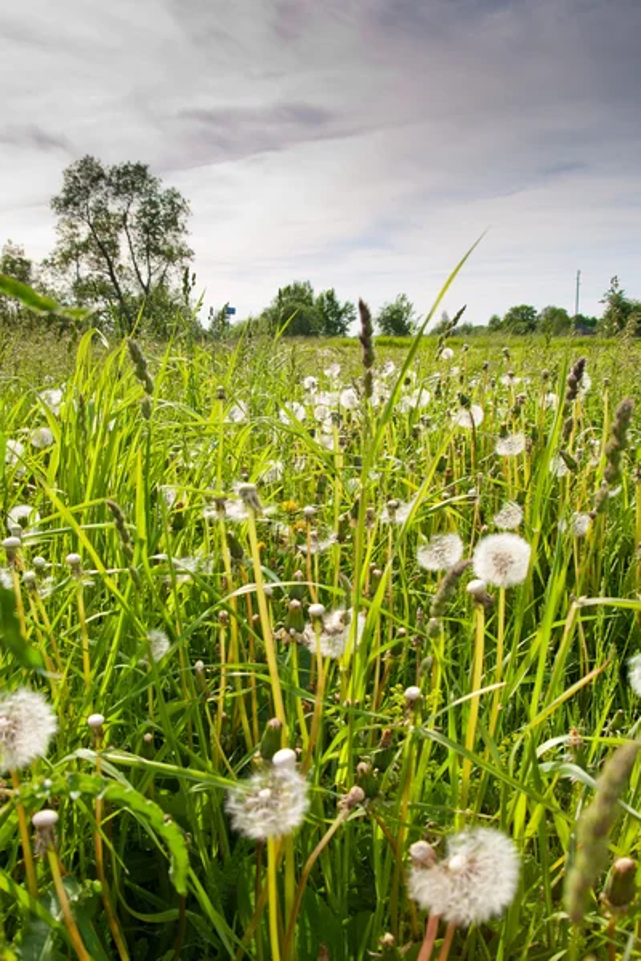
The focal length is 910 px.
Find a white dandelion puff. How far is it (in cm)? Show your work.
Position in the image: (468, 878)
Edges: (417, 902), (518, 852)
Size in pixels = sqrt((518 - 417)^2 + (902 - 852)^2) = 113 px
Real size ≈ 4.8 cm
Depth = focal length * real size / size in pixels = 910 * 4.8 / 113 = 38.7 cm
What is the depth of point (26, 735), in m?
0.43
